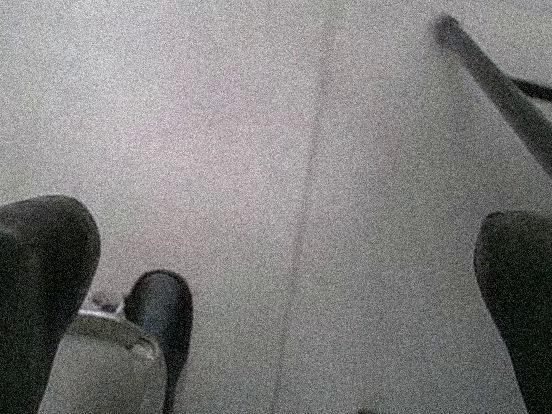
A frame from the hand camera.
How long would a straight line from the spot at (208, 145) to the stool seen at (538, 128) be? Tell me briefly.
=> Best guess: 0.338 m.
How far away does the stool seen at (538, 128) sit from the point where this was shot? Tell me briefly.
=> About 0.403 m.
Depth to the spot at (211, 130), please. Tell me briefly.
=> Looks like 0.636 m.
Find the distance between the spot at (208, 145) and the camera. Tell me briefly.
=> It's about 0.636 m away.
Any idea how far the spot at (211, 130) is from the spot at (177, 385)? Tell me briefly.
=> roughly 0.273 m
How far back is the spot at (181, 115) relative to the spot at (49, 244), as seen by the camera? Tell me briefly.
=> By about 0.550 m.
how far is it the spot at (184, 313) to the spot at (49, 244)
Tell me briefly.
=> Roughly 0.551 m.
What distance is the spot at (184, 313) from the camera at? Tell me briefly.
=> Approximately 0.620 m.
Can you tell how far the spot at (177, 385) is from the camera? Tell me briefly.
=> Around 0.640 m.
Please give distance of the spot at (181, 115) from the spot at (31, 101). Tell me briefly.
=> Around 0.158 m, point to point.
